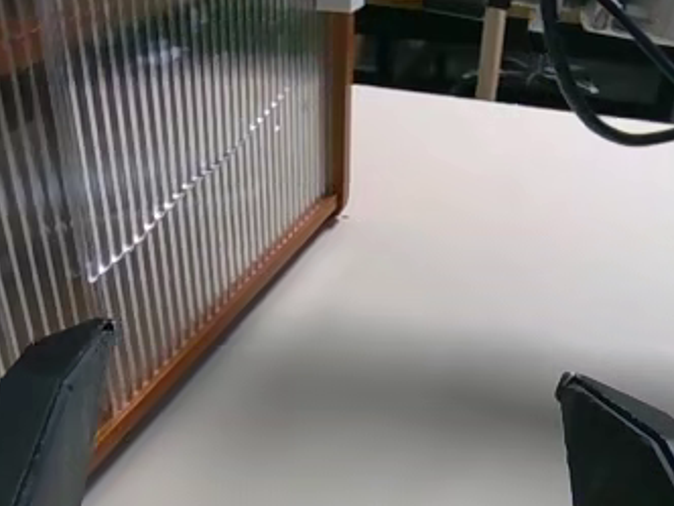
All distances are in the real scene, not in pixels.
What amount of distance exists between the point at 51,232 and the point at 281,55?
6.15 inches

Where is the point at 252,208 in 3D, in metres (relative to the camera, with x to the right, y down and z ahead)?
(-0.039, -0.020, 0.364)

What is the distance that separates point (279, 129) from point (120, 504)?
0.18 meters

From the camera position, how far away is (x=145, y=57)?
10.55 inches

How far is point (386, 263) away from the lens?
0.43 meters

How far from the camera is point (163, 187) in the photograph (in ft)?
0.96

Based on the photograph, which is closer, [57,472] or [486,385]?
[57,472]

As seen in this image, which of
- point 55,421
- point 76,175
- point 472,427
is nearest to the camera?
point 55,421

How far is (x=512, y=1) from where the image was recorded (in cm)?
32.4

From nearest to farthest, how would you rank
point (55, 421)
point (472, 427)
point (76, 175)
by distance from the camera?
1. point (55, 421)
2. point (76, 175)
3. point (472, 427)

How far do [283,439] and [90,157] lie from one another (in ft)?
0.43

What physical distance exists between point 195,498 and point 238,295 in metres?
0.11

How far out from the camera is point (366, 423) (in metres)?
0.32

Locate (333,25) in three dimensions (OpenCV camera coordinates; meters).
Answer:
(-0.002, -0.113, 0.409)

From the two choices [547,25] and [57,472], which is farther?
[547,25]

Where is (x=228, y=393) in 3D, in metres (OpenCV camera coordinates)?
(-0.046, 0.059, 0.331)

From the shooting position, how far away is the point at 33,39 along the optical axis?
0.724ft

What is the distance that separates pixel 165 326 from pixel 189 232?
0.04 m

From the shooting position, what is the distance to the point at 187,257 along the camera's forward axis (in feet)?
1.03

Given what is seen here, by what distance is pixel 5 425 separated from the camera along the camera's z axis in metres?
0.07

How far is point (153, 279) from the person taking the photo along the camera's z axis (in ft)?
0.97

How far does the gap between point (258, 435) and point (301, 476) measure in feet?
0.09
